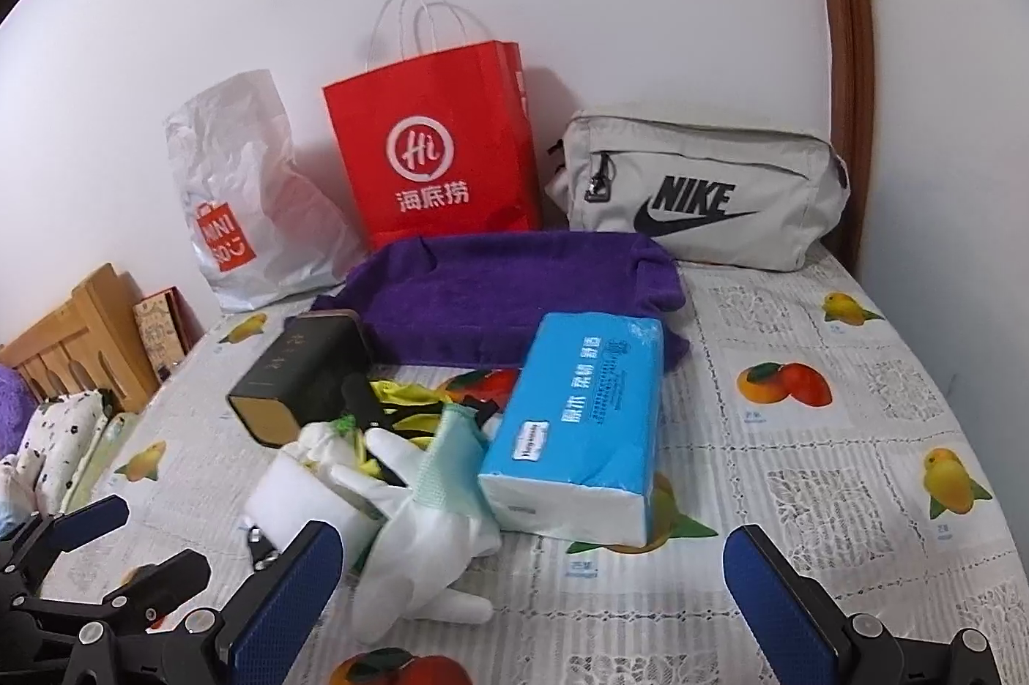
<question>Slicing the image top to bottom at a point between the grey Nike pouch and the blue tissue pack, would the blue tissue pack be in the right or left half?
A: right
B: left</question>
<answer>B</answer>
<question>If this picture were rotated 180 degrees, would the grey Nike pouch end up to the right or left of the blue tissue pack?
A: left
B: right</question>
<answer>A</answer>
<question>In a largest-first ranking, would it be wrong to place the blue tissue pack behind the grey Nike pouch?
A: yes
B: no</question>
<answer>B</answer>
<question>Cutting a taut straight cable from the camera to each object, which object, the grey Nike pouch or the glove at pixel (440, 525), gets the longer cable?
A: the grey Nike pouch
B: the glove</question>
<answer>A</answer>
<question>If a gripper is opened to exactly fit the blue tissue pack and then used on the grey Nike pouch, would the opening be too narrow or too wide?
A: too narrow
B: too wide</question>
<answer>A</answer>
